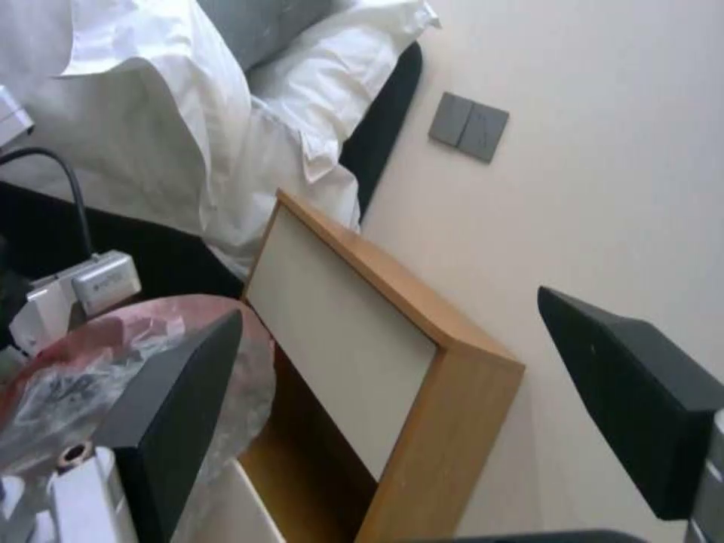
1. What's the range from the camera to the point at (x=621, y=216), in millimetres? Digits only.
621
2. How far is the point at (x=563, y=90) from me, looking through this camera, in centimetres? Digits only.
71.5
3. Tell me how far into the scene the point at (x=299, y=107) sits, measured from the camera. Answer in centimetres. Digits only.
79.7
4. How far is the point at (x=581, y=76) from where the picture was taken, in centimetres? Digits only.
69.9
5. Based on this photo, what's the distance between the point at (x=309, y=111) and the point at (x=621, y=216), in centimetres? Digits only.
62.0
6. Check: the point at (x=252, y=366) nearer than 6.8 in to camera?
no
